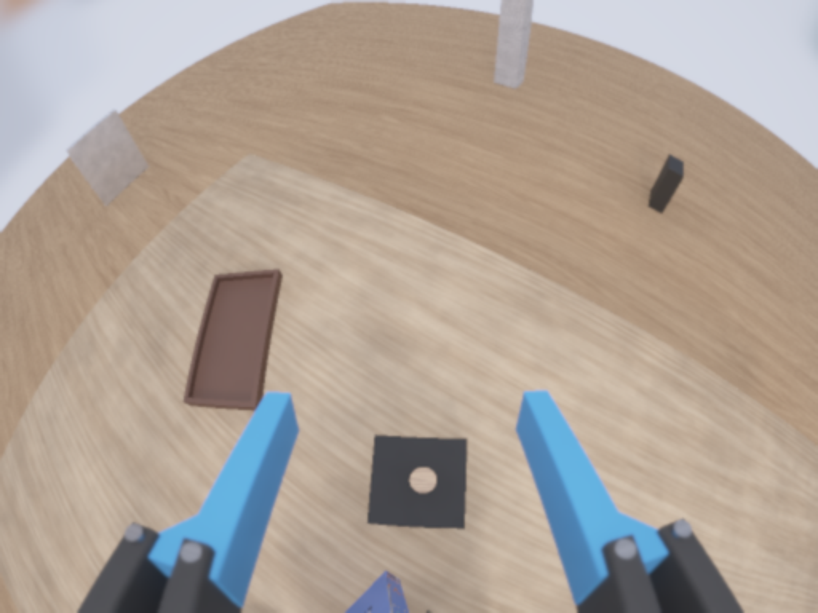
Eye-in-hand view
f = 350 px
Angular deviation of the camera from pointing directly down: 31 deg
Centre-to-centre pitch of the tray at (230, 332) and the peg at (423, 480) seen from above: 249mm
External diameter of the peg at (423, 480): 18mm
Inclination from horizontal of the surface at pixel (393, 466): 0 deg
